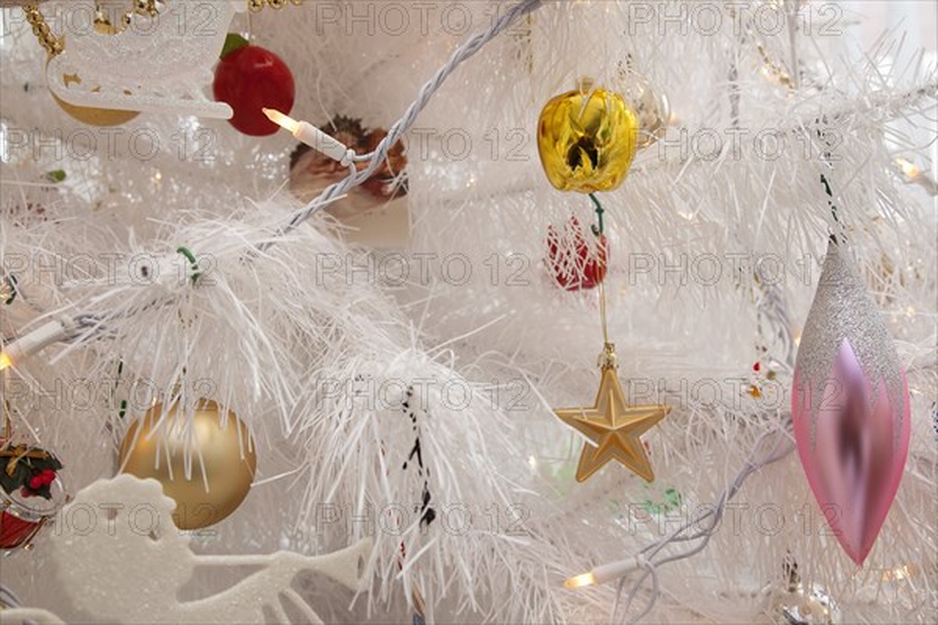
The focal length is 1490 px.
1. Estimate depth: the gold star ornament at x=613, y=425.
66.9 cm.
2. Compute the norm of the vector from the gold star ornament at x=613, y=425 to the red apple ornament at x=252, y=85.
22.8 cm.
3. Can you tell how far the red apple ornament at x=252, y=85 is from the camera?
69.1 cm.
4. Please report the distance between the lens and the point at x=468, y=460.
60.1 cm.
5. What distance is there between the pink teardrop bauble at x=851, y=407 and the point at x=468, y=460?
16.4 cm.
